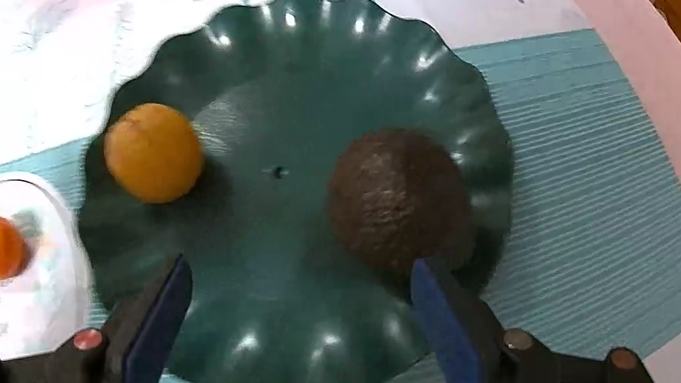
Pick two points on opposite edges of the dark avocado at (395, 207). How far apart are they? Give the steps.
Physical size ~ 5.9 cm
Edge pixels: (334, 236), (462, 176)
Size in the image = sqrt((462 - 334)**2 + (236 - 176)**2) = 141 px
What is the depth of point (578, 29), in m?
0.24
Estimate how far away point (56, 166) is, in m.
0.25
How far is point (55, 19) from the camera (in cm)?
33.9
